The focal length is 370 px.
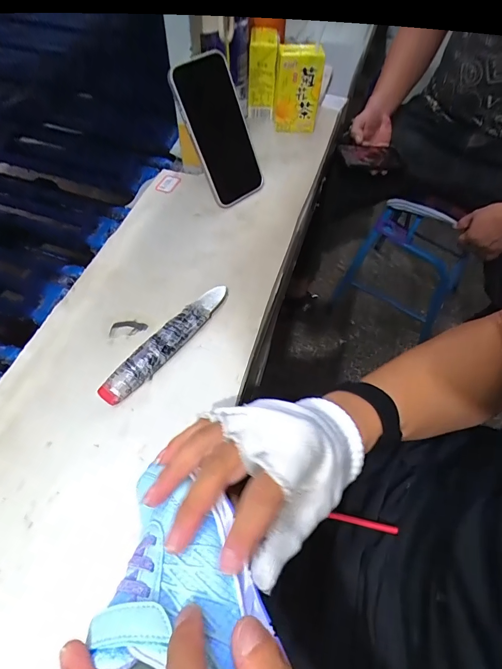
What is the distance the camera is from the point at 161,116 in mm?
691

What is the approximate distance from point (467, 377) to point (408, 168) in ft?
2.062

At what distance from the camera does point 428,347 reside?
36.8 centimetres

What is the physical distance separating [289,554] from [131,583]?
0.095 m

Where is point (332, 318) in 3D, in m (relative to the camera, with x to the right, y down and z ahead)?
(0.280, -0.054, 1.266)

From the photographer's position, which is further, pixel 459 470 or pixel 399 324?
pixel 399 324

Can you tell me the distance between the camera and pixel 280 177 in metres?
0.548

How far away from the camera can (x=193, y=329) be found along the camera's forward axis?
382mm

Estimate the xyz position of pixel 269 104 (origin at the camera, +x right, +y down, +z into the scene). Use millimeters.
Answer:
(30, -374, 599)

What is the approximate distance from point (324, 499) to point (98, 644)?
5.83 inches

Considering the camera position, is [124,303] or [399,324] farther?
[399,324]

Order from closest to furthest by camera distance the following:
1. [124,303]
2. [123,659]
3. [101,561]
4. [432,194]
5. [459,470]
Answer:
[123,659] < [101,561] < [459,470] < [124,303] < [432,194]

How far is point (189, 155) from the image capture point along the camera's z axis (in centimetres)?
50.5

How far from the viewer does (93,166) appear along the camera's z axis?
27.84 inches

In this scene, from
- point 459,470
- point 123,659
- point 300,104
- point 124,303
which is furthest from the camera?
point 300,104

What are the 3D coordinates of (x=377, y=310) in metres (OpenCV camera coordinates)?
(0.457, -0.087, 1.333)

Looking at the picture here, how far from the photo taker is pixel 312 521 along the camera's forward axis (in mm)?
245

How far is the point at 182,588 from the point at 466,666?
8.07 inches

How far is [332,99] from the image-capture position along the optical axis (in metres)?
0.757

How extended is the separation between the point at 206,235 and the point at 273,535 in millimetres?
364

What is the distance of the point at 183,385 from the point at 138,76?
603 millimetres

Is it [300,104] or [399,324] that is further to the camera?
[399,324]

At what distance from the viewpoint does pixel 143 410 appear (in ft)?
1.145
